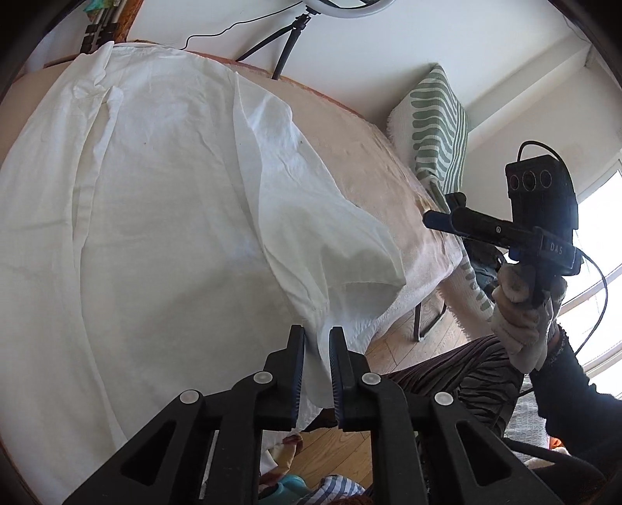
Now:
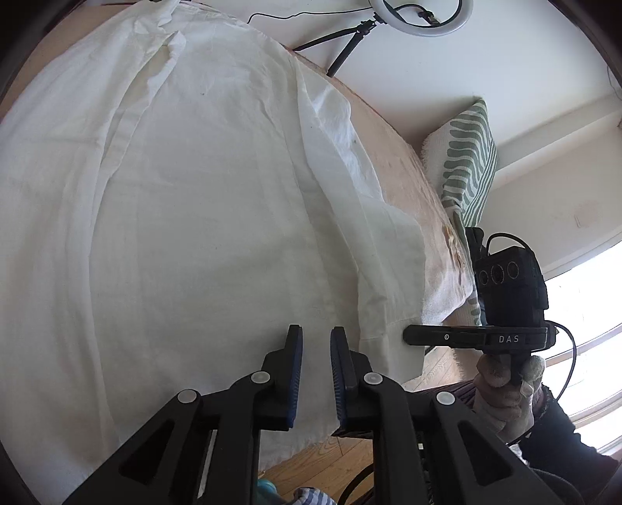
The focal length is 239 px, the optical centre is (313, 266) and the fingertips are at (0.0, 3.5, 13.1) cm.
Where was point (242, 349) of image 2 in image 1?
[211, 357]
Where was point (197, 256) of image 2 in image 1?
[160, 290]
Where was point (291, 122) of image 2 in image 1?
[230, 144]
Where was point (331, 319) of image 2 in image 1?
[285, 319]
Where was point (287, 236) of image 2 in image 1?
[234, 256]
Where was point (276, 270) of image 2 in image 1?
[228, 287]
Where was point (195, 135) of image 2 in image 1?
[143, 185]
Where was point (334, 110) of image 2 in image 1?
[274, 117]
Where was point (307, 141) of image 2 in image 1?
[242, 163]
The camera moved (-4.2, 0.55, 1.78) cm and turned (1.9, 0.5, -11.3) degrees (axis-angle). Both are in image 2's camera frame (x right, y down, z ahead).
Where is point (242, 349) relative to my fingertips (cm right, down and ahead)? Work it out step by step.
In image 1: (211, 357)
Lens distortion: too large to triangulate
Depth by eye ≈ 11.4 cm
Right of the camera ≈ -3.7 cm
Down from the camera ≈ 4.3 cm
Offset = (right, down, depth) - fingertips = (-3.7, 4.3, 11.4) - (0.0, 3.5, 13.1) = (-3.7, 0.8, -1.7) cm
Would the fingertips close on that exact spot? maybe
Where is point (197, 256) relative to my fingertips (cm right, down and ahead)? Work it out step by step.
In image 1: (160, 290)
Lens distortion: too large to triangulate
Depth by eye ≈ 11.1 cm
Right of the camera ≈ -5.9 cm
Down from the camera ≈ -0.5 cm
Offset = (right, down, depth) - fingertips = (-5.9, -0.5, 11.1) - (0.0, 3.5, 13.1) = (-5.9, -4.0, -2.0) cm
Would the fingertips close on that exact spot? no
